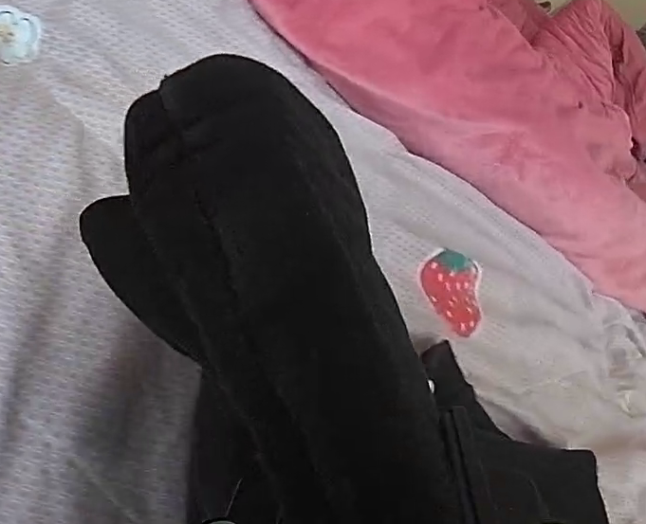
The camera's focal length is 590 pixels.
How much distance separates the camera from the point at column 172, row 114, in millimeters? Just the number.
102
How much distance separates the camera from the point at column 262, row 347, in millimeters? Just the number.
88
How much distance separates the camera from the point at column 589, row 433, in millimeters? Just the number.
422
